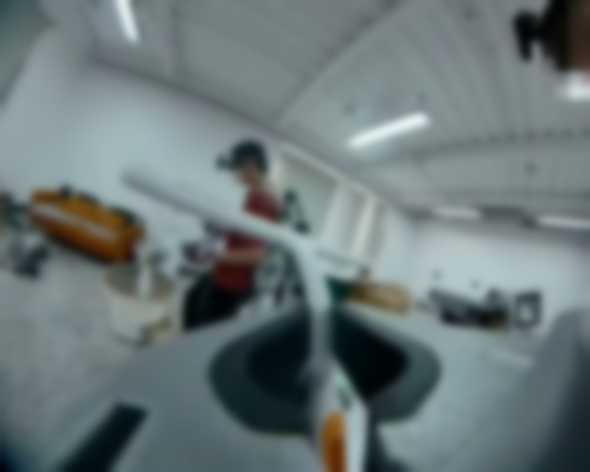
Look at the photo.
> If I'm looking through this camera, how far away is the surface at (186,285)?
228 centimetres
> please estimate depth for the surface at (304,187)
341 centimetres
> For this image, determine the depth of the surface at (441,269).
399 centimetres
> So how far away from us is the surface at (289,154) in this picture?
313 centimetres
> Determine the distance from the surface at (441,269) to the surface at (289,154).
514 centimetres
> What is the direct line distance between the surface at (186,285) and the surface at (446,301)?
278 centimetres
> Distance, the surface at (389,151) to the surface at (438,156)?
84 centimetres
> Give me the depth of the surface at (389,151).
249 centimetres
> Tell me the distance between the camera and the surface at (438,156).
187 centimetres
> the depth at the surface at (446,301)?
21 centimetres
